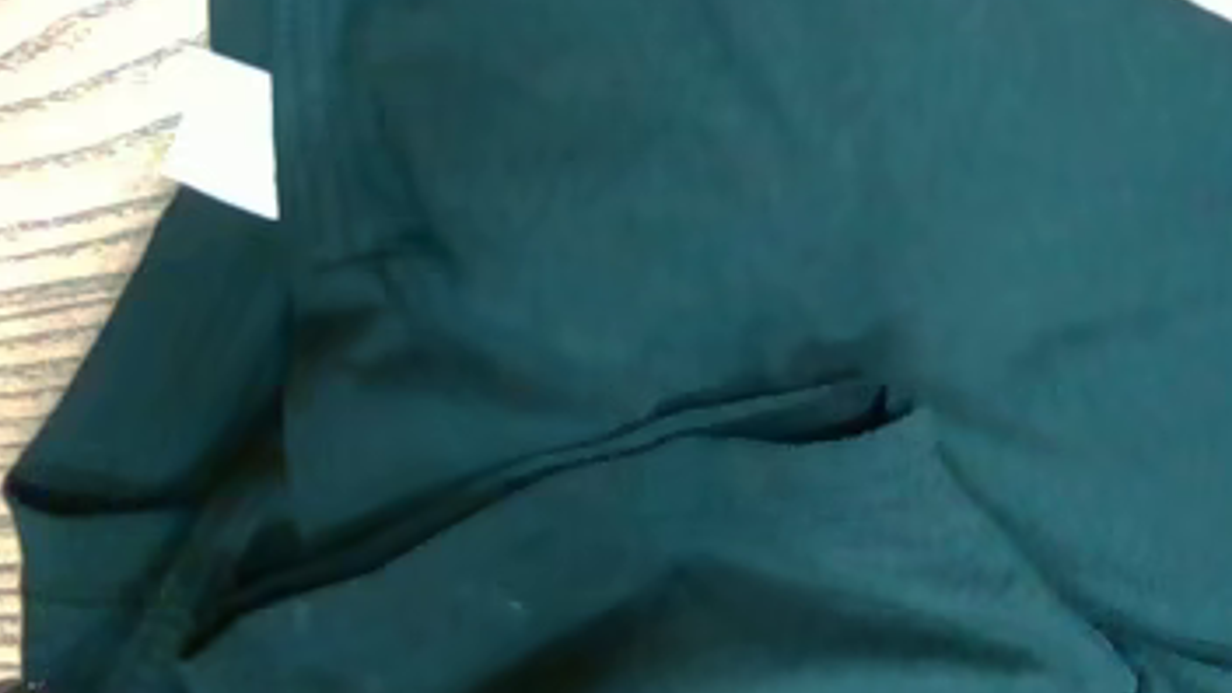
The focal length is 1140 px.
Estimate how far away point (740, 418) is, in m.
0.242
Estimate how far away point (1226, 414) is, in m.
0.248
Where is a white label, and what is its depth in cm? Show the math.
Position in the image: (225, 138)
Edges: (219, 198), (234, 59)
Span in the image = sqrt((234 - 219)^2 + (198 - 59)^2) = 140 px
True span ≈ 2.8 cm
Depth = focal length * true span / span in the image = 1140 * 2.8 / 140 = 22.8 cm
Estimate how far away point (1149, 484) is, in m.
0.249
